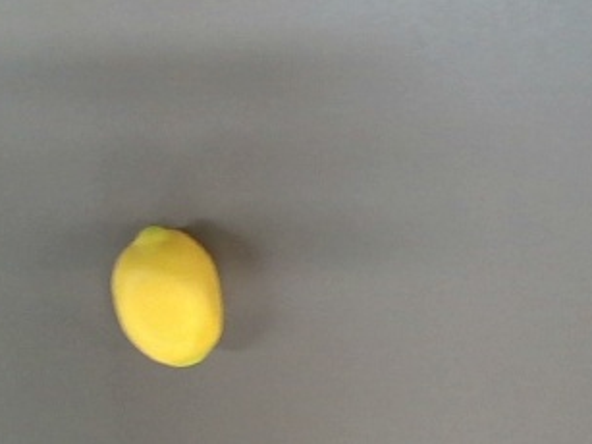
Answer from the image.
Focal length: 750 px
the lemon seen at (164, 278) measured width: 6.4 cm
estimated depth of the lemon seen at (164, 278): 44.0 cm
